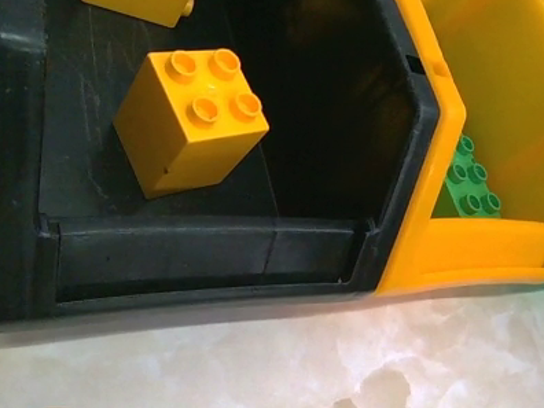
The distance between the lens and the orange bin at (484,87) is 28.1 cm.
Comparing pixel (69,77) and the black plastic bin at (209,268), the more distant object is pixel (69,77).
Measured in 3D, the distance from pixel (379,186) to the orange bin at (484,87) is 14.3 cm.
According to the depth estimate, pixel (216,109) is 16.6 cm from the camera.
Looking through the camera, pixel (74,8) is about 20.9 cm away.
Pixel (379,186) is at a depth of 17.1 cm.
